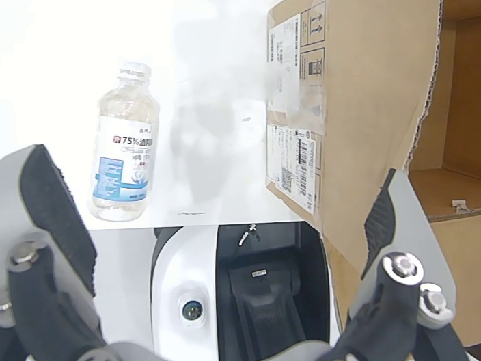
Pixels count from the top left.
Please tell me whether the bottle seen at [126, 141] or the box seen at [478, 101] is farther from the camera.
the box
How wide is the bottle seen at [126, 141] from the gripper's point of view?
69mm
